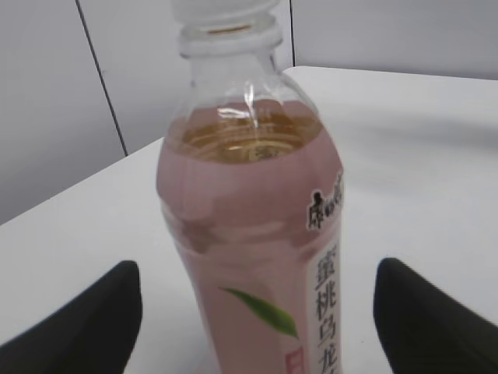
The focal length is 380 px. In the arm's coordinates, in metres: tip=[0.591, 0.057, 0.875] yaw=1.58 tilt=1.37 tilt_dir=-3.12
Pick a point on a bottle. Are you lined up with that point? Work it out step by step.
Bottle: at (249, 234)
Where the gripper would land if it went straight down: (257, 286)
Offset right in the image: about -0.001 m
Offset up in the image: about -0.002 m
Image right, in the arm's axes = (cos(yaw), sin(yaw)) = (cos(1.58), sin(1.58)) = (-0.009, 1.000)
Image up, in the arm's axes = (-sin(yaw), cos(yaw)) = (-1.000, -0.009)
Move = offset right * image right + offset up * image up = -0.001 * (-0.009, 1.000) + (-0.002) * (-1.000, -0.009) = (0.002, -0.001) m
Target = tip + move = (0.591, 0.057) + (0.002, -0.001) = (0.593, 0.056) m
Distance to move = sqrt(0.002^2 + (-0.001)^2) = 0.002 m
Lined up (within 0.02 m)? 0.002 < 0.02, so yes
